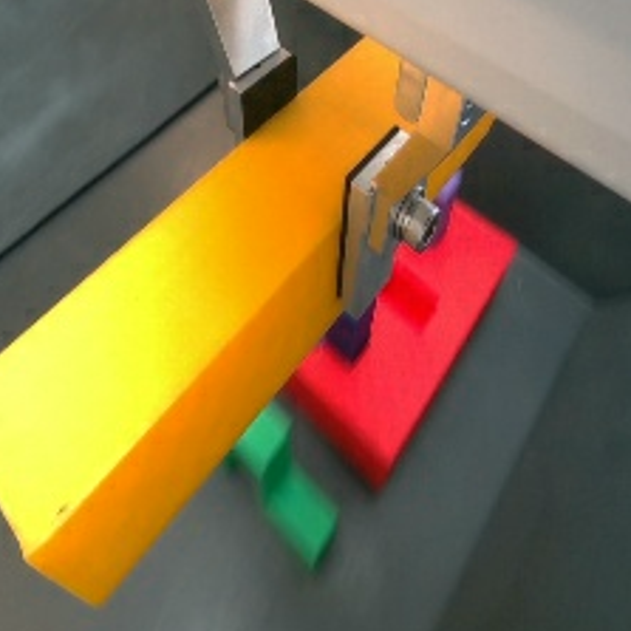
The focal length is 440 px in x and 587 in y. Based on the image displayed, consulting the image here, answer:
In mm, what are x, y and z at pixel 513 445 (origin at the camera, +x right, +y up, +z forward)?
(187, -93, 426)

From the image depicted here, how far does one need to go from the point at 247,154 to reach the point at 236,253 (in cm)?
3.2

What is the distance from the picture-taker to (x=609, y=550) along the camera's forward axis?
0.313 m

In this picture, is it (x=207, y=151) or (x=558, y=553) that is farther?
(x=207, y=151)

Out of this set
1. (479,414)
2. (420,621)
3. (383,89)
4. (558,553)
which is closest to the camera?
(383,89)

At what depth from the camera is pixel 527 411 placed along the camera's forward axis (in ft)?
1.455

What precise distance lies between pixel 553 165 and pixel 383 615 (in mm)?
373

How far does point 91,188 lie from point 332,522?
438mm

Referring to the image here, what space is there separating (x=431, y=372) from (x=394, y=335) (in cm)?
4.1

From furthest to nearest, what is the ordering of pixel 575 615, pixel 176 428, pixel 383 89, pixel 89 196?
pixel 89 196, pixel 575 615, pixel 383 89, pixel 176 428

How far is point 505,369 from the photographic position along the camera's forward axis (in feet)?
1.520

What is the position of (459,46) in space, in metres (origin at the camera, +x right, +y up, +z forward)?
(0.021, 0.029, 0.065)

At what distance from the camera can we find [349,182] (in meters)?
0.122

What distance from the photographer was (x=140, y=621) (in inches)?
13.46

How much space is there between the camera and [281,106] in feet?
0.499

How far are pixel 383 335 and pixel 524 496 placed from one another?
0.158 m

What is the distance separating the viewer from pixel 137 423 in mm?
94

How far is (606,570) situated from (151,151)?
583 mm

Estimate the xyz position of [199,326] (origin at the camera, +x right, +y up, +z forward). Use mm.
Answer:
(-29, -2, 108)

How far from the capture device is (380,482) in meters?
0.387

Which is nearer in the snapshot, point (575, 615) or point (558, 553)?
point (575, 615)

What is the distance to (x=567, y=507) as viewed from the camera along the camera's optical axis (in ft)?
1.160

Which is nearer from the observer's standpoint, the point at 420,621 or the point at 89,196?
the point at 420,621
